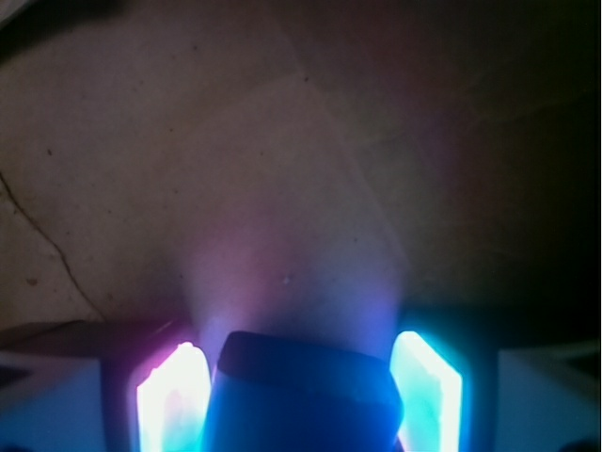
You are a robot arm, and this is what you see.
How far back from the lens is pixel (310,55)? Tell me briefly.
In camera coordinates, pixel (310,55) has a depth of 2.6 inches.
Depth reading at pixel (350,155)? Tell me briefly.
The depth of pixel (350,155) is 2.8 inches.
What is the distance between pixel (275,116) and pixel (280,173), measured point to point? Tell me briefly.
The straight-line distance between pixel (275,116) and pixel (280,173) is 0.5 inches.
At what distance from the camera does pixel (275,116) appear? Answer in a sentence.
The estimated depth of pixel (275,116) from the camera is 2.7 inches.
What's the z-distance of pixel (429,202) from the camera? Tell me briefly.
Pixel (429,202) lies at roughly 2.9 inches from the camera.
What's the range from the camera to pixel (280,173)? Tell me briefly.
The distance from the camera to pixel (280,173) is 2.8 inches.
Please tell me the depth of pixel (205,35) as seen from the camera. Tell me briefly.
Pixel (205,35) appears at a camera distance of 2.5 inches.
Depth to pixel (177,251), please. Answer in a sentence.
The distance from the camera to pixel (177,251) comes out to 2.9 inches.
